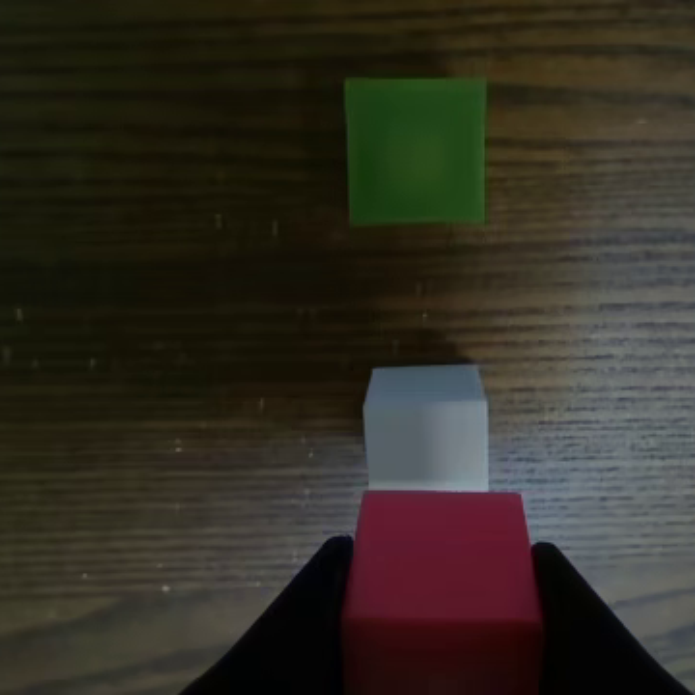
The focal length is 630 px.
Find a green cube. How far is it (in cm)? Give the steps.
Pixel: (414, 116)
Endpoints: (416, 80), (416, 221)
Size in pixels = 221 - 80 = 141 px
Physical size ≈ 2.5 cm
Depth = focal length × physical size / size in pixels = 630 × 2.5 / 141 = 11.2 cm
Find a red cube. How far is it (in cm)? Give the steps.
Pixel: (443, 634)
Endpoints: (346, 593), (535, 593)
Size in pixels = 535 - 346 = 189 px
Physical size ≈ 2.4 cm
Depth = focal length × physical size / size in pixels = 630 × 2.4 / 189 = 8.0 cm
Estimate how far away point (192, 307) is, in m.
0.150
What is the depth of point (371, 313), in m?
0.151
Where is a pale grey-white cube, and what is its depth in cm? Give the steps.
Pixel: (427, 406)
Endpoints: (365, 427), (487, 427)
Size in pixels = 487 - 365 = 122 px
Physical size ≈ 2.6 cm
Depth = focal length × physical size / size in pixels = 630 × 2.6 / 122 = 13.4 cm
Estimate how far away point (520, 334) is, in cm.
15.3
